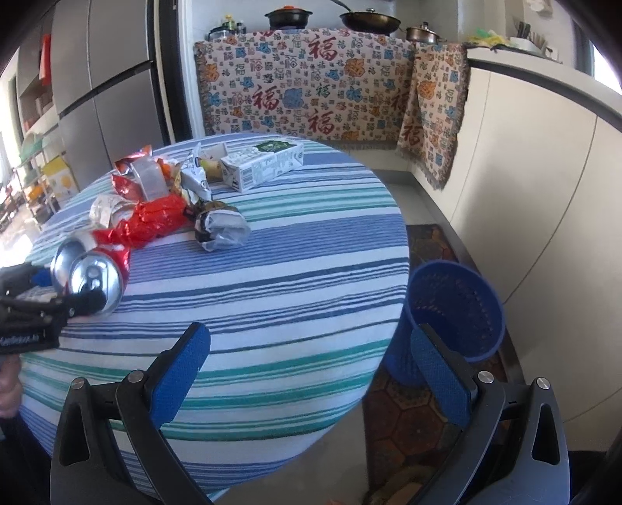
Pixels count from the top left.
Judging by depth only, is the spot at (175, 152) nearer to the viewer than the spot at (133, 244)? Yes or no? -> No
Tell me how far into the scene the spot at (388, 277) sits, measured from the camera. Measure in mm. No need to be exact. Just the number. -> 185
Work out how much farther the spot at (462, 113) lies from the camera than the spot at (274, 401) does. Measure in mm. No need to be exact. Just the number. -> 495
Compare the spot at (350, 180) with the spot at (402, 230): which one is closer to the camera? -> spot at (402, 230)
